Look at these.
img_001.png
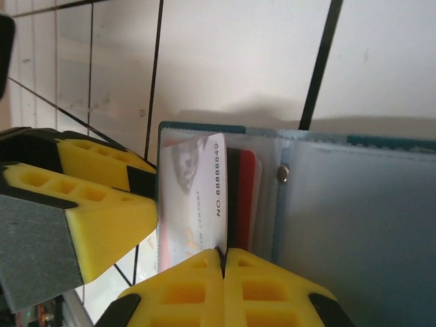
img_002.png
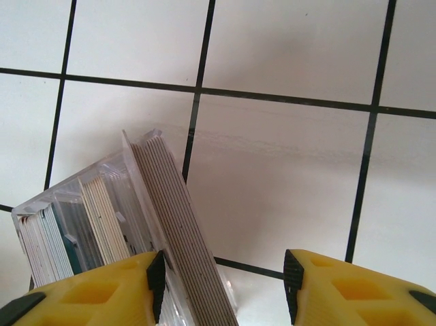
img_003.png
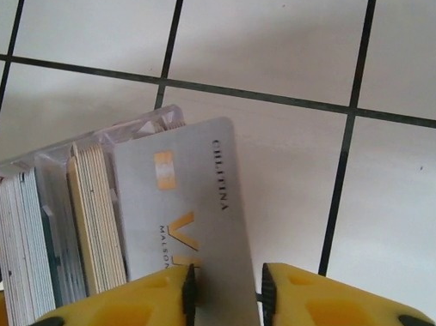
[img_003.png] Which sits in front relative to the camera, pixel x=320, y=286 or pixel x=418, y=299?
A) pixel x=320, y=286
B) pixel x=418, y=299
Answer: A
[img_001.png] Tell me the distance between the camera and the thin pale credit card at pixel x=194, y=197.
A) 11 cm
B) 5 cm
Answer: A
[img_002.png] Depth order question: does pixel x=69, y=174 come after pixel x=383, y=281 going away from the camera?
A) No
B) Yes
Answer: B
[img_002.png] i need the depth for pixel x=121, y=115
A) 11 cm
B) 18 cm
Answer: B
